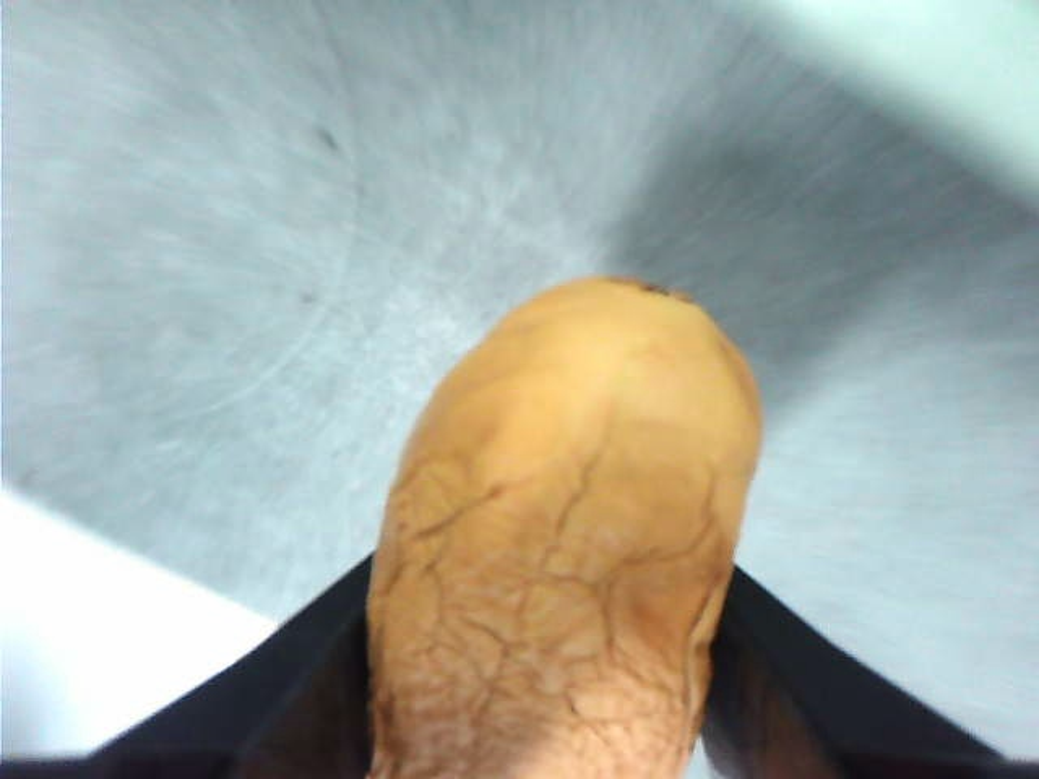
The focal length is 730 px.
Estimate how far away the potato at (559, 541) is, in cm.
9.3
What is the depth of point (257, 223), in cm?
18.5
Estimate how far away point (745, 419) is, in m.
0.094
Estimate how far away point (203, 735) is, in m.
0.070
